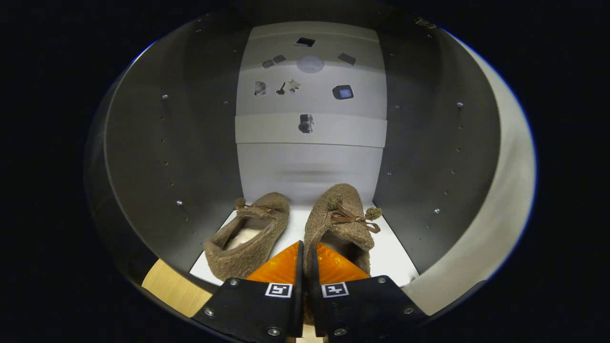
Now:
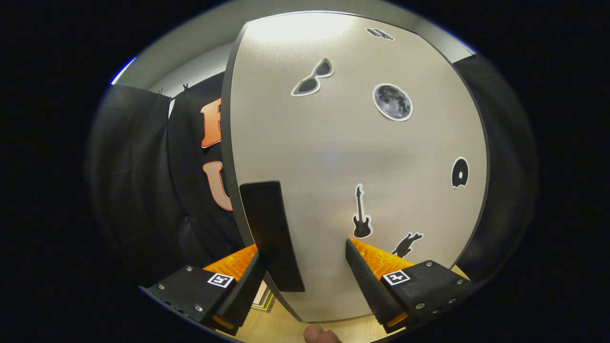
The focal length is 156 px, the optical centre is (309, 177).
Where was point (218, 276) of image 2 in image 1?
on the gripper
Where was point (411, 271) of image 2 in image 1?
on the gripper
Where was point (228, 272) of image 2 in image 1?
on the gripper
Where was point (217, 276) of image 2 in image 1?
on the gripper
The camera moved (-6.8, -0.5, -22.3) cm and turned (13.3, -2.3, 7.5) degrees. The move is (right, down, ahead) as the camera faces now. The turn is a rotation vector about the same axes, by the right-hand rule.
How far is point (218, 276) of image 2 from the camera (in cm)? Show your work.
In image 1: it moves with the camera, so can't triangulate
Depth ≈ 6.5 cm
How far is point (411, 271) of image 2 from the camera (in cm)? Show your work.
In image 1: it moves with the camera, so can't triangulate
Depth ≈ 6.3 cm
